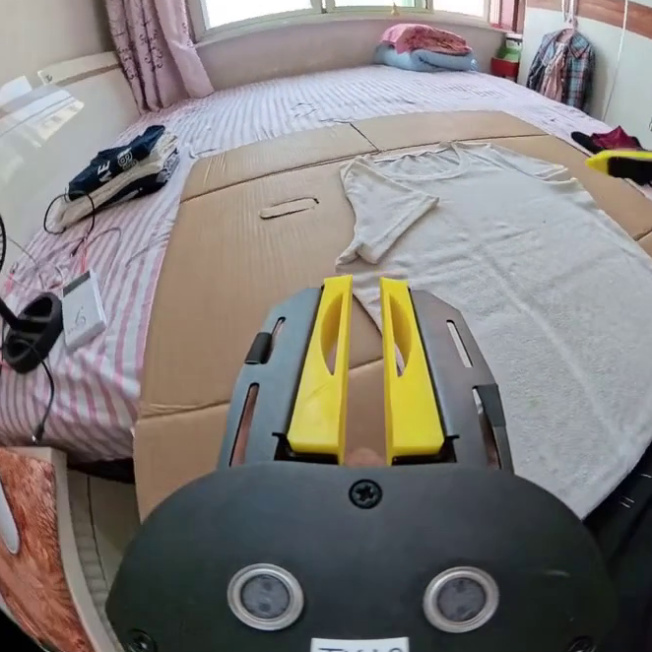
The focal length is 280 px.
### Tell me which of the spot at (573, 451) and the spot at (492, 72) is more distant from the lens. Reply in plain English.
That's the spot at (492, 72).

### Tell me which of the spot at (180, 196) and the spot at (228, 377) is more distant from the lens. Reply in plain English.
That's the spot at (180, 196).

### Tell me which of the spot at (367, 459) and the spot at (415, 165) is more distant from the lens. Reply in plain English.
That's the spot at (415, 165).

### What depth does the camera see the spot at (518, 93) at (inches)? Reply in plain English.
The camera is 43.0 inches from the spot at (518, 93).

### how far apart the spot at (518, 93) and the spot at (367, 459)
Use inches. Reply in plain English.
Best guess: 85.5 inches.

